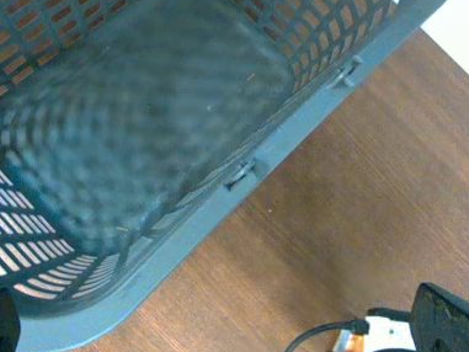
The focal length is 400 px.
Question: Give me the side offset to the grey basket at (131, 131), measured from the fingertips.
A. right 10.9 cm
B. left 10.9 cm
Answer: B. left 10.9 cm

Question: How deep is the grey basket at (131, 131) relative to the fingertips, in the gripper's pointing direction?
A. 84.7 cm
B. 178.9 cm
C. 40.1 cm
Answer: C. 40.1 cm

